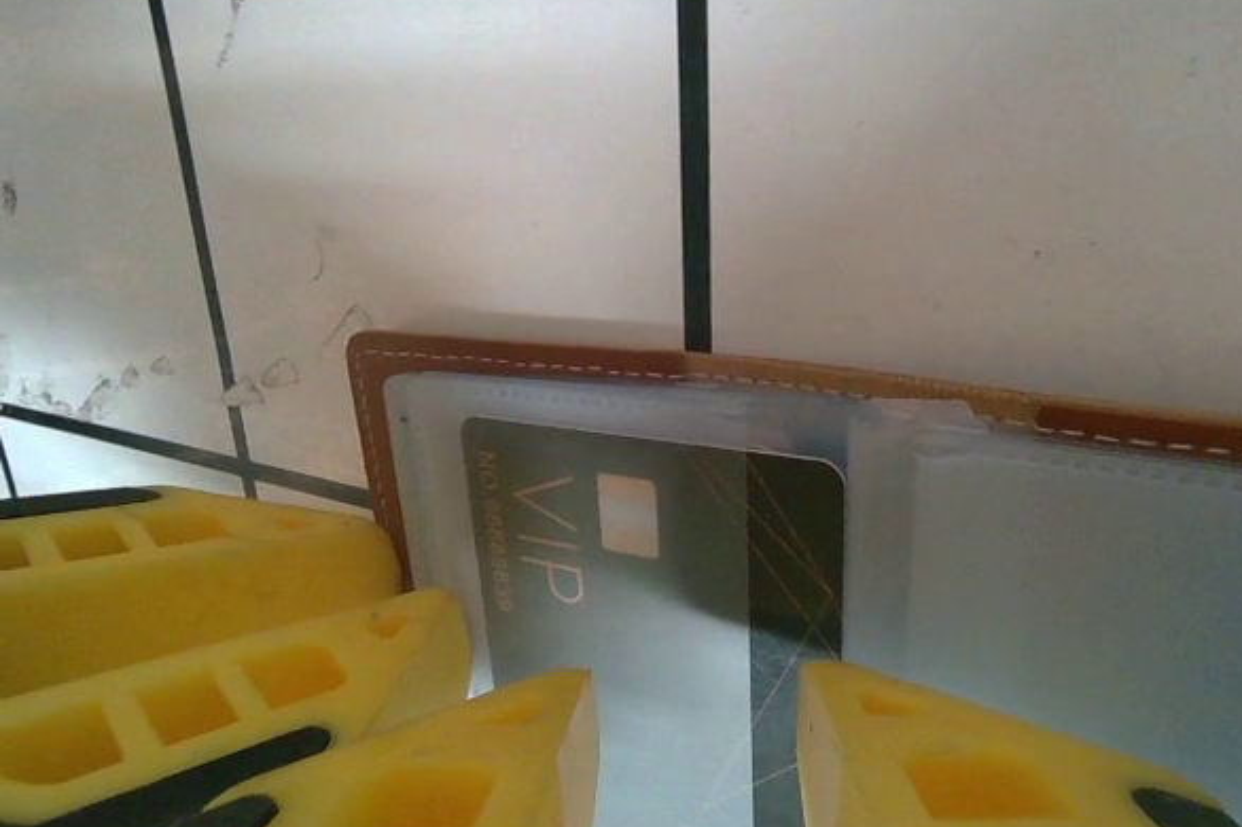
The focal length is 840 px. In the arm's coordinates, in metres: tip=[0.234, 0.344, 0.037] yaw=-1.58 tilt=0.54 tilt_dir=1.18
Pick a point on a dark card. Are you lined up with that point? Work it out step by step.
Dark card: pixel (636, 520)
Going straight down, the gripper lands at: (750, 647)
Gap right in the image ≈ -0.015 m
Gap up in the image ≈ 0.015 m
Image right, in the arm's axes = (cos(yaw), sin(yaw)) = (cos(-1.58), sin(-1.58)) = (-0.009, -1.000)
Image up, in the arm's axes = (-sin(yaw), cos(yaw)) = (1.000, -0.009)
Move = gap right · image right + gap up · image up = -0.015 · (-0.009, -1.000) + 0.015 · (1.000, -0.009) = (0.015, 0.015) m
Goal = tip + move = (0.234, 0.344) + (0.015, 0.015) = (0.249, 0.359) m
Length of the move = √(0.015² + 0.015²) = 0.021 m
Lined up (within 0.02 m)? 0.021 ≥ 0.02, so no
